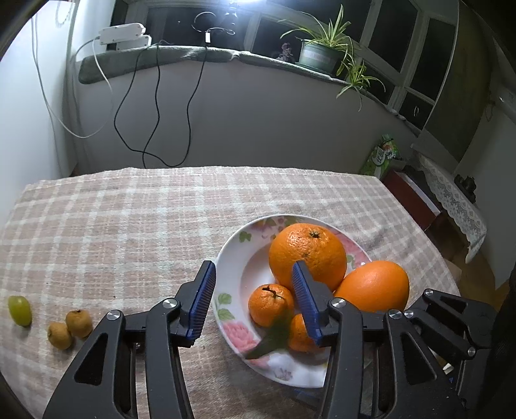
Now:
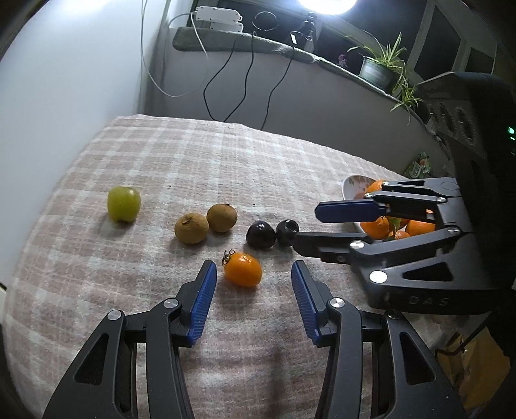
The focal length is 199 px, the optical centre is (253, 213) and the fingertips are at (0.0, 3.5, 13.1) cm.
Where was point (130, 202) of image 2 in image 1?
[19, 311]
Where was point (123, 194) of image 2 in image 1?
[15, 304]
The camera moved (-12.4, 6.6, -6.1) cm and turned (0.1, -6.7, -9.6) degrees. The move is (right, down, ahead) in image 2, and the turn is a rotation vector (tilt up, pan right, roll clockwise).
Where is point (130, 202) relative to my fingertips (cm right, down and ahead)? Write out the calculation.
In image 1: (19, 311)
Lens distortion: too large to triangulate
Estimated depth ≈ 14.7 cm
Right of the camera ≈ -10.6 cm
Down from the camera ≈ -1.0 cm
Offset = (right, down, depth) - fingertips = (-10.6, -1.0, 14.7) - (0.0, 3.5, 13.1) = (-10.6, -4.5, 1.6) cm
If I closed now, would that point be between the fingertips? no
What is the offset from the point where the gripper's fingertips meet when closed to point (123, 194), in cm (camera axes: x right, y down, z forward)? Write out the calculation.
In image 1: (15, 304)
Lens distortion: too large to triangulate
Estimated depth ≈ 14.3 cm
Right of the camera ≈ -11.1 cm
Down from the camera ≈ -1.7 cm
Offset = (right, down, depth) - fingertips = (-11.1, -1.7, 14.3) - (0.0, 3.5, 13.1) = (-11.1, -5.2, 1.2) cm
If I closed now, would that point be between the fingertips? no
